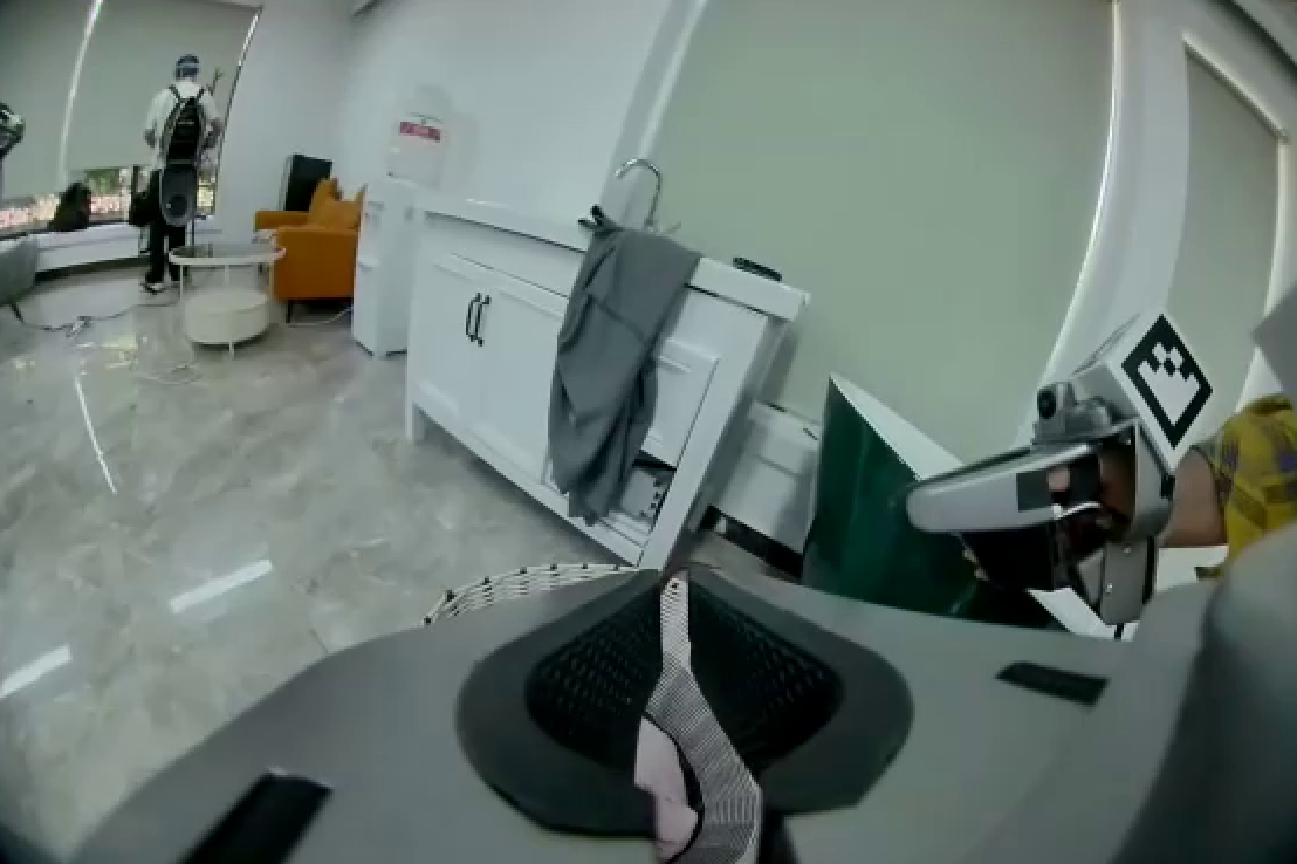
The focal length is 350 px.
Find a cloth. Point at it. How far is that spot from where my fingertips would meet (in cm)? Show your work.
Where the fingertips would meet: pixel (697, 561), depth ≈ 11.0 cm
Cloth: pixel (630, 279), depth ≈ 55.7 cm
Forward = object depth - fingertip depth = 55.7 - 11.0 = 44.7 cm
Right of the fingertips ≈ -7.7 cm
Down from the fingertips ≈ -24.8 cm
Distance = sqrt(forward^2 + right^2 + down^2) = sqrt(44.7^2 + (-7.7)^2 + (-24.8)^2) = 51.7 cm
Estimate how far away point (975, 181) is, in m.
0.770
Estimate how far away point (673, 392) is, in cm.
61.7
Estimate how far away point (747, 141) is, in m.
1.022
